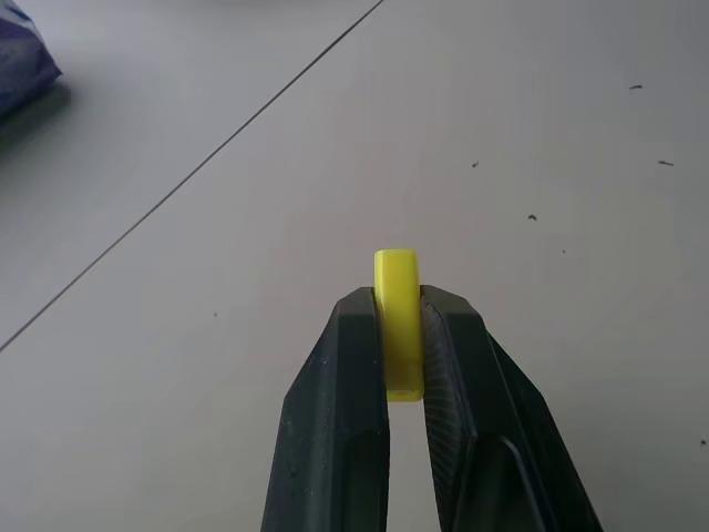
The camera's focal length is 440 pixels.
Measure the straight-line distance from point (x=433, y=289) to point (x=288, y=408). (Unit: centimeters)
The distance of point (x=433, y=289) from point (x=288, y=408) is about 4 centimetres.
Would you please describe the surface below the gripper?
It is a smooth, pale surface with a thin dark line across it and a few dark specks.
How far is the spot located at (x=397, y=323) away from point (x=454, y=467)? (Unit: centimeters)
Between the spot located at (x=397, y=323) and point (x=454, y=467), the distance is 3 centimetres.
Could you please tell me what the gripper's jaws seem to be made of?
Dark, hard plastic, it seems
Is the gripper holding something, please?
Yes, it is holding a small yellow object between its jaws.
Figure out whether point (x=454, y=467) or point (x=372, y=290) is nearer the camera.
Of point (x=372, y=290) and point (x=454, y=467), nearest the camera position is point (x=454, y=467).
Identify whichever of point (x=229, y=315) and the spot located at (x=397, y=323) lies farther from the camera.
From the camera's viewpoint, the farther of point (x=229, y=315) and the spot located at (x=397, y=323) is point (x=229, y=315).
